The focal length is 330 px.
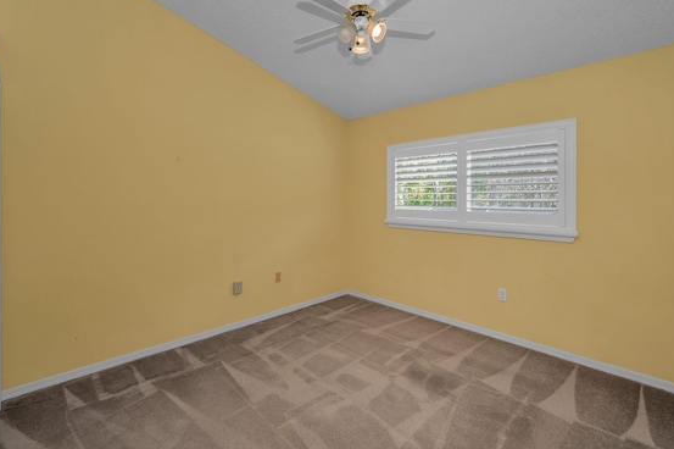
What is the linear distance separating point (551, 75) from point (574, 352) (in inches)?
93.9

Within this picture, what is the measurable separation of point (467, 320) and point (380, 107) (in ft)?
8.72

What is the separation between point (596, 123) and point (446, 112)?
4.47ft

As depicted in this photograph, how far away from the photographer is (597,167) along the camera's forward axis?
2629 mm

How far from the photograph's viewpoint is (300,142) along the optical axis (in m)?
4.09

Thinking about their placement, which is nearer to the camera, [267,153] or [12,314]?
[12,314]

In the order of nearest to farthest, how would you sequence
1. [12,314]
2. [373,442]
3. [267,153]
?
[373,442], [12,314], [267,153]

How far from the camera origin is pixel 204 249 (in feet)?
10.9

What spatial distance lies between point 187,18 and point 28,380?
3.19 meters

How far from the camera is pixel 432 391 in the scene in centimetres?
245

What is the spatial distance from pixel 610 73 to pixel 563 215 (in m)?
1.16

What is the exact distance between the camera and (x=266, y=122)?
12.2ft

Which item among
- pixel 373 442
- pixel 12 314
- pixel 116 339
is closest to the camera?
pixel 373 442

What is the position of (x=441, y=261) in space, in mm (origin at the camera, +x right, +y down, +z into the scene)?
(1174, 406, 3702)

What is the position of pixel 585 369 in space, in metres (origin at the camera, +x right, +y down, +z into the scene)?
(2.03, 1.17, 2.72)

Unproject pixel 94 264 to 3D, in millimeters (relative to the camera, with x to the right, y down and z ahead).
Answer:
(-1940, 310, 2686)

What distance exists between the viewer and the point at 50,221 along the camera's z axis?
8.10ft

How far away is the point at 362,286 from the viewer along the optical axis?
463cm

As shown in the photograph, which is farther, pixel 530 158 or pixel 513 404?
pixel 530 158

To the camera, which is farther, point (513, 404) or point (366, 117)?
point (366, 117)

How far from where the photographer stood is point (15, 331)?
2383 millimetres

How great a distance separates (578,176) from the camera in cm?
273

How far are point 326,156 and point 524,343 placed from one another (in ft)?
10.0
